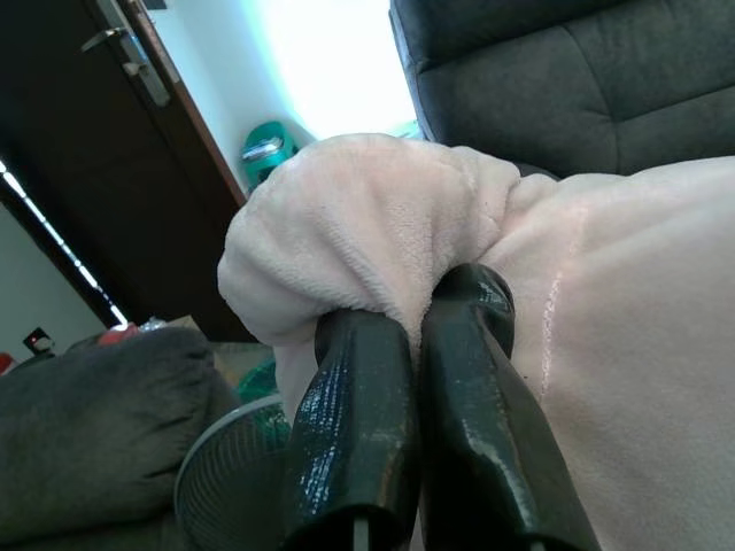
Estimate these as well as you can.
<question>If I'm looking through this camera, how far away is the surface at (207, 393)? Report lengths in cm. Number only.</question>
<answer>66.9</answer>
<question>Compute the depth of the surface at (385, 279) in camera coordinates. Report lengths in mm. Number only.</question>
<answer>83</answer>
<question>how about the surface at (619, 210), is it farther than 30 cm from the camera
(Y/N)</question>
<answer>N</answer>
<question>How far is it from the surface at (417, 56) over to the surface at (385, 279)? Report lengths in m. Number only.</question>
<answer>0.914</answer>
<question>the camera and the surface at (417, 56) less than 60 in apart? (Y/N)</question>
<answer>Y</answer>
